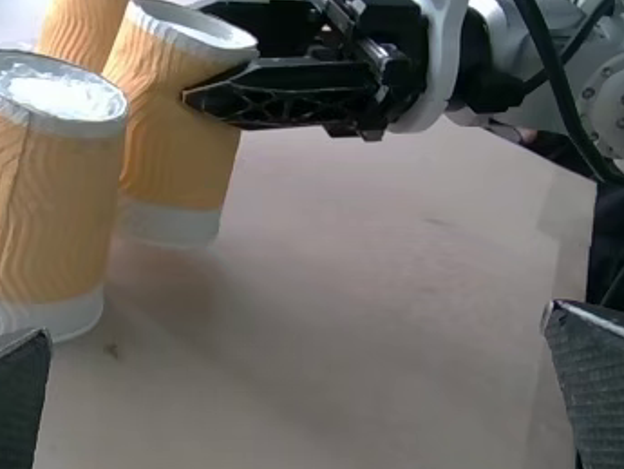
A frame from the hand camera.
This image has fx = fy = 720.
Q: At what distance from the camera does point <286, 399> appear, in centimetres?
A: The depth is 27.1 centimetres.
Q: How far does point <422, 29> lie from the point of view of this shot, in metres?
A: 0.316 metres from the camera.
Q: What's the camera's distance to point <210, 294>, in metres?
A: I'd estimate 0.310 metres.
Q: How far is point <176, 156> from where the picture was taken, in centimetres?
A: Around 29.1 centimetres.
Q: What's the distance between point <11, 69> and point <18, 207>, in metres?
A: Approximately 0.047 metres.
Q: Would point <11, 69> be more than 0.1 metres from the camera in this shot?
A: yes
